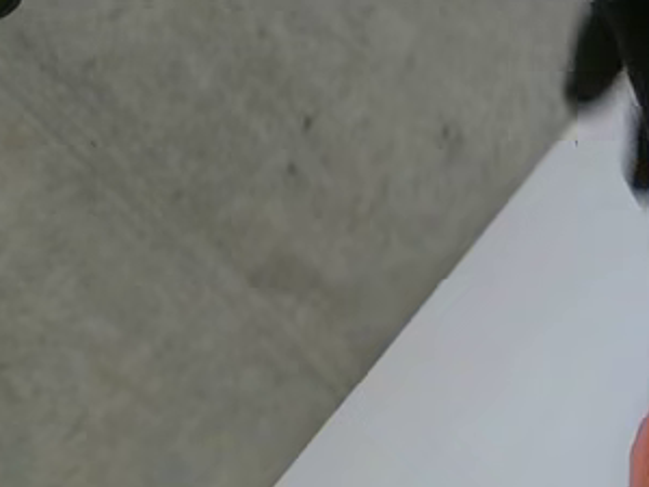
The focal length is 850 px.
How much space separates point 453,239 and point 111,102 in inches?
11.61

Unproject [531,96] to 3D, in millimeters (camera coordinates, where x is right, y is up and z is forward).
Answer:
(173, 125, 742)

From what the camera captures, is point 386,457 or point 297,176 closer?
point 386,457

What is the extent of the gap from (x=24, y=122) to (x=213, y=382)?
0.239 metres

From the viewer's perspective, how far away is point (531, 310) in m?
0.526

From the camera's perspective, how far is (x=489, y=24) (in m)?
0.734

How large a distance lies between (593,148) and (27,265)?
1.408 ft

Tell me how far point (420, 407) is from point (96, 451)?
0.789 ft

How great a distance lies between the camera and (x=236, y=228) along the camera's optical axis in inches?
25.69

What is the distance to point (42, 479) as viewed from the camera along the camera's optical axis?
1.946ft

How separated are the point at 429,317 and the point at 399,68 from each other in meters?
0.205

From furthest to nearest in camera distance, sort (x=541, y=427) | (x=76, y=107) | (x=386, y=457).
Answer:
(x=76, y=107), (x=386, y=457), (x=541, y=427)

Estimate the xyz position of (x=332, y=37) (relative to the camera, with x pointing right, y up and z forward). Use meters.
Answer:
(0.005, 0.165, 0.688)

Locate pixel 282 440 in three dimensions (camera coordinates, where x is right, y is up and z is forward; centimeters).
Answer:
(-3.3, -15.2, 65.2)

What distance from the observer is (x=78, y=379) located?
606 mm

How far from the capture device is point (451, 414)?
1.651 feet

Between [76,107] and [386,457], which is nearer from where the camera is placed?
[386,457]

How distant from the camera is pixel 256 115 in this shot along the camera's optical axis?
26.11 inches

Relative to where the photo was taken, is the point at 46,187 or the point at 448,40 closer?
the point at 46,187

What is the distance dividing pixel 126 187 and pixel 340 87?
7.48 inches

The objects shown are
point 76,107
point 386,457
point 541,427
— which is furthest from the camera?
point 76,107

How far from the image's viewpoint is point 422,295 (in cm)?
69.7

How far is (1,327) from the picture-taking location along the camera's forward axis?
0.591 meters
